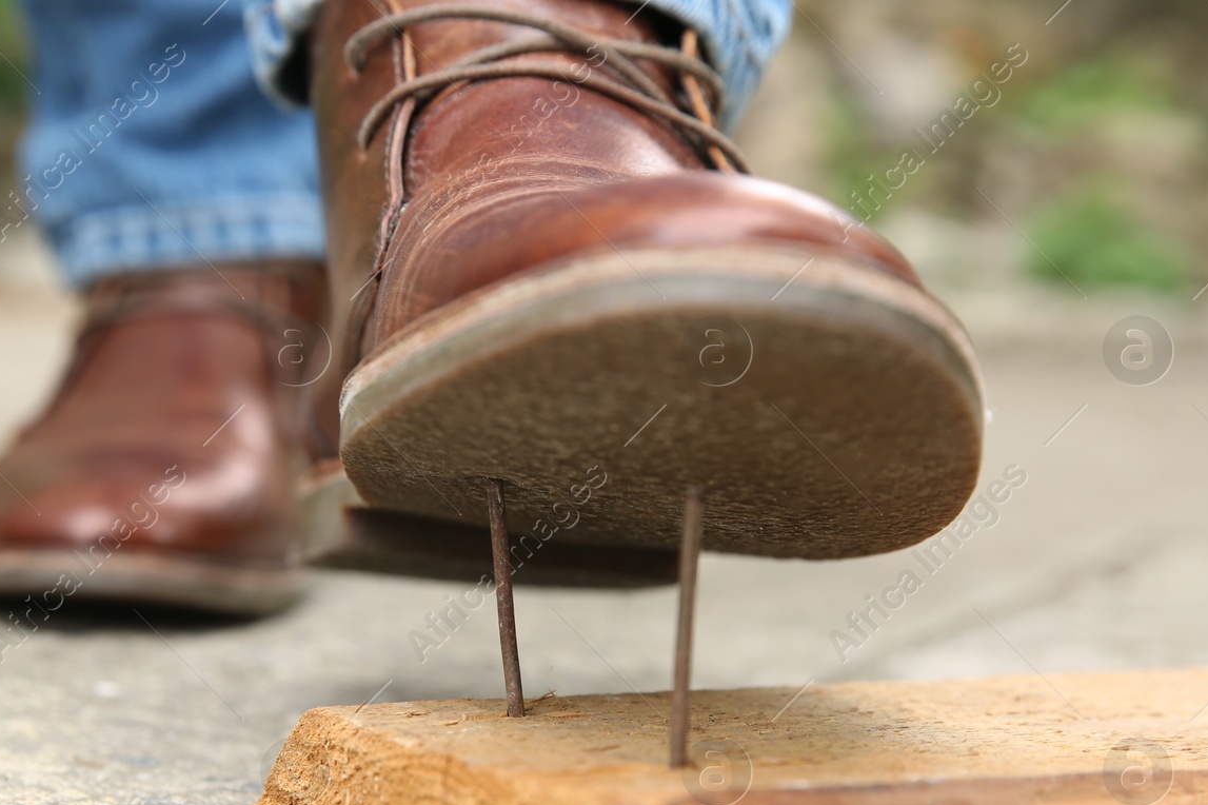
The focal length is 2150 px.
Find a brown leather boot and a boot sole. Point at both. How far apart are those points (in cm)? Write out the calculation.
Brown leather boot: pixel (158, 450), depth ≈ 65.4 cm
Boot sole: pixel (680, 404), depth ≈ 41.6 cm
Gap in the image plane ≈ 14.0 cm
Depth gap = 65.4 − 41.6 = 23.8 cm
Distance = √(gap in the image plane² + depth gap²) = √(14.0² + 23.8²) = 27.6 cm
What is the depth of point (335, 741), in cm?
46.8
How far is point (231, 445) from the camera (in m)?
0.67
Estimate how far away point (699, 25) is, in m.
0.53
